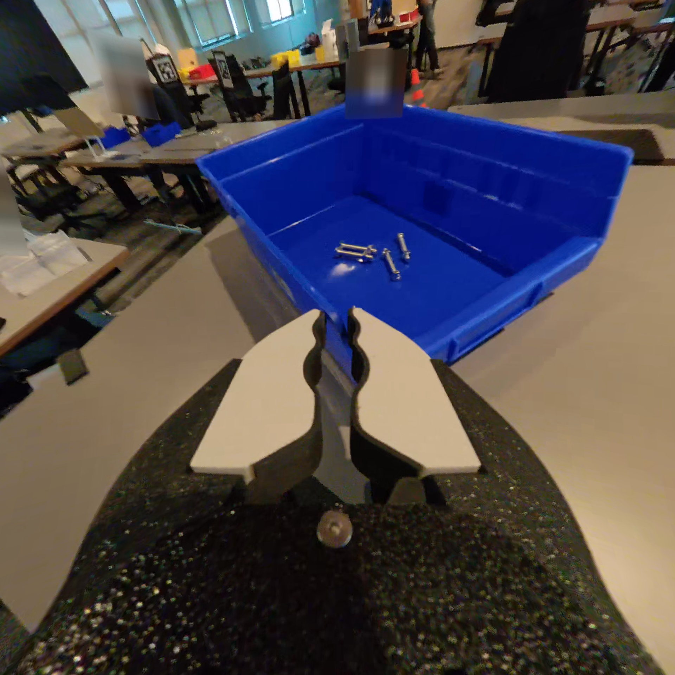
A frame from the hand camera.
### Give the depth of the spot at (x=288, y=443) relative to the camera. Measure in cm. A rough figure will do. Answer in JSON.
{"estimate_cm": 7}

### Give me the depth of the grey table seen at (x=548, y=420). Measure in cm. A rough figure will do. Answer in JSON.
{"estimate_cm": 18}

### Is the orange cone seen at (x=418, y=91) farther from the camera than the blue bin seen at (x=531, y=285)? Answer in JSON.
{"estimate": true}

